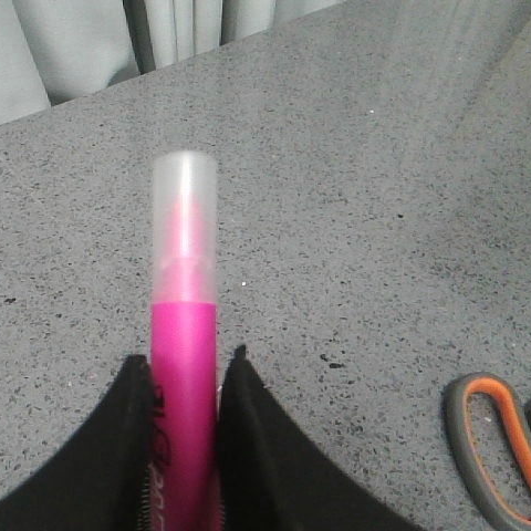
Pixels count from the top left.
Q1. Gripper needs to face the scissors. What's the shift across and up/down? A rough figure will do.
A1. The offset is 0.15 m right and 0.09 m down.

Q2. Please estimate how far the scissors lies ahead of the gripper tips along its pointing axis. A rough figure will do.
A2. About 0.10 m, forward only.

